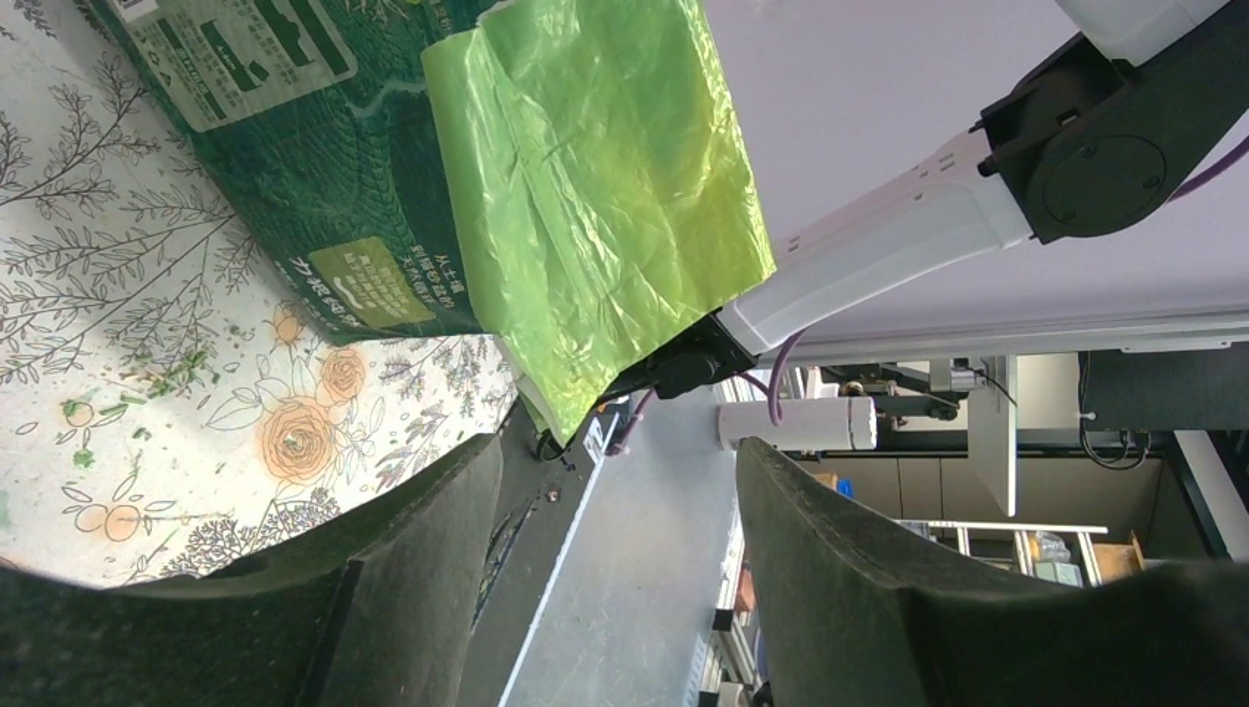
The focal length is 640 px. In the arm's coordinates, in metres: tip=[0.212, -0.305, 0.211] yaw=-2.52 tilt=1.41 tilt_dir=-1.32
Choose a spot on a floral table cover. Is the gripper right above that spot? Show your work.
Floral table cover: pixel (201, 430)
Going straight down, the gripper lands at: (123, 474)
Gap right in the image ≈ 0.024 m
Gap up in the image ≈ 0.020 m
Image right, in the arm's axes = (cos(yaw), sin(yaw)) = (cos(-2.52), sin(-2.52)) = (-0.813, -0.582)
Image up, in the arm's axes = (-sin(yaw), cos(yaw)) = (0.582, -0.813)
Move = gap right * image right + gap up * image up = 0.024 * (-0.813, -0.582) + 0.020 * (0.582, -0.813) = (-0.008, -0.030) m
Goal = tip + move = (0.212, -0.305) + (-0.008, -0.030) = (0.204, -0.335) m
Length of the move = sqrt((-0.008)^2 + (-0.030)^2) = 0.031 m
Lined up (within 0.02 m)? 0.031 >= 0.02, so no
